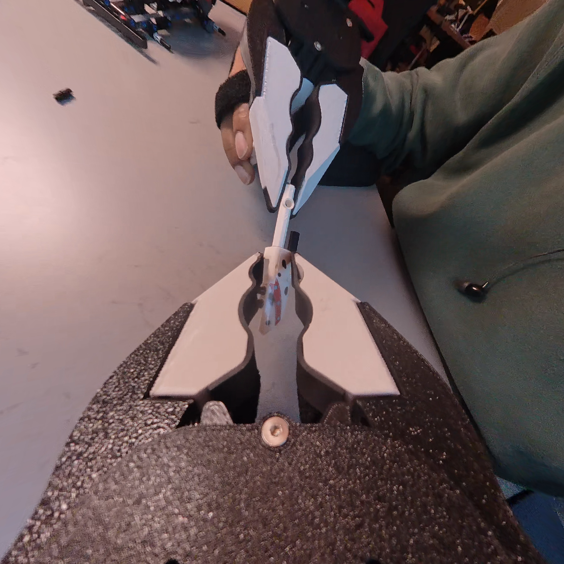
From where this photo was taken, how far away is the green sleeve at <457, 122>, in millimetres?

302 mm.

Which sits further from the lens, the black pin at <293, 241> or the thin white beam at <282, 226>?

The black pin.

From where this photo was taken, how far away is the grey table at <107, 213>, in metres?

0.173 m.

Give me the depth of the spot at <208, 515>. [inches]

1.6 in.

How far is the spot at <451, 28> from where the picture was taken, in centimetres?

229.2 cm.

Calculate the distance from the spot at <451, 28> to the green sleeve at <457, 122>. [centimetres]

332.2 cm.

